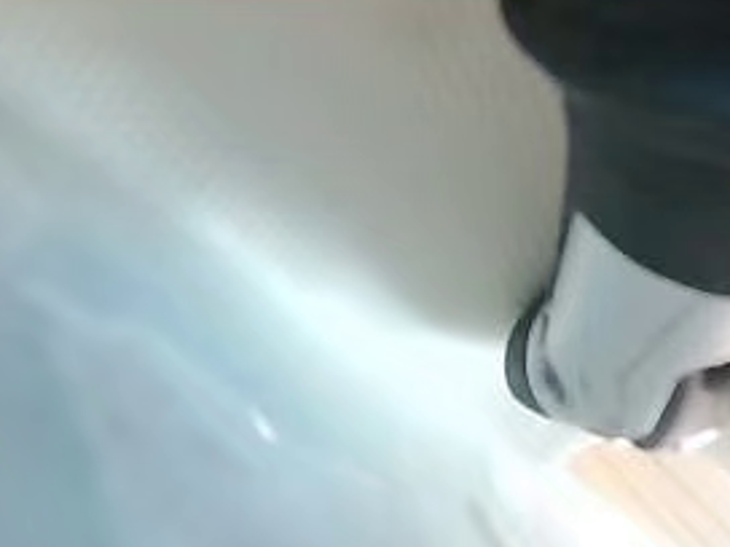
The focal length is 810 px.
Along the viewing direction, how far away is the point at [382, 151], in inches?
3.6 in
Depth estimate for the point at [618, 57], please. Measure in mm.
55 mm
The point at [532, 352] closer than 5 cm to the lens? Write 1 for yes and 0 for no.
0
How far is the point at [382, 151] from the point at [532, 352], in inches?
1.1 in
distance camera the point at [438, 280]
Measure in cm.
10.3 cm
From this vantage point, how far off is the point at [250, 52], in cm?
9.0 cm
